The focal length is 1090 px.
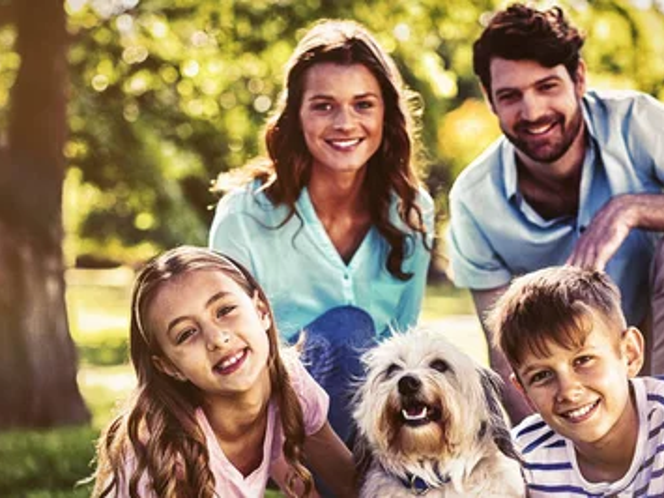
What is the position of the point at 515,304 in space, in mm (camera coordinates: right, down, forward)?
(464, 140, 2742)

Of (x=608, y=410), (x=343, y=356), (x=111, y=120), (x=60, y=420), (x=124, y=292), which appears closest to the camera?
(x=608, y=410)

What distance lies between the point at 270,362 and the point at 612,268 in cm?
128

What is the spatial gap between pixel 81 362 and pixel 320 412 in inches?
337

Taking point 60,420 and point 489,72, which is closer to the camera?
point 489,72

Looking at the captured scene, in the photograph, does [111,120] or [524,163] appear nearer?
[524,163]

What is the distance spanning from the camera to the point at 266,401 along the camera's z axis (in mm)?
2988

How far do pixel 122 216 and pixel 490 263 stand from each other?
9.54 meters

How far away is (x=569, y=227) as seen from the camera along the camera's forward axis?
12.1ft

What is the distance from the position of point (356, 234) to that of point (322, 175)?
0.23m

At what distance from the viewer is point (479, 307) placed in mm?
3897

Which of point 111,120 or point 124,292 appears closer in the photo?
point 111,120

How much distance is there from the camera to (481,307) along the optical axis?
3.88 m

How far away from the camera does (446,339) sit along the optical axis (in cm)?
277

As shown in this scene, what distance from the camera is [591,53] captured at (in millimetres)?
6621

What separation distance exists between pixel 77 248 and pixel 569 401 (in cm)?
1381

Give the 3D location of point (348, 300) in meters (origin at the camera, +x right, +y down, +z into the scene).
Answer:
(0.06, 0.17, 3.60)

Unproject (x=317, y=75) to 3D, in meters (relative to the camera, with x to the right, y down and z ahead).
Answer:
(-0.05, -0.56, 3.53)

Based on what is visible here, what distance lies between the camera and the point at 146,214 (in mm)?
9507

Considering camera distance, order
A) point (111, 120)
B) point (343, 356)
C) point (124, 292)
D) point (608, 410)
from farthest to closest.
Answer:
point (124, 292) > point (111, 120) > point (343, 356) > point (608, 410)

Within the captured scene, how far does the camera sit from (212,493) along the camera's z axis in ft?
9.39

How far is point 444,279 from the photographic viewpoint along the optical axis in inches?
762

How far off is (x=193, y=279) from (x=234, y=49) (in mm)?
4895
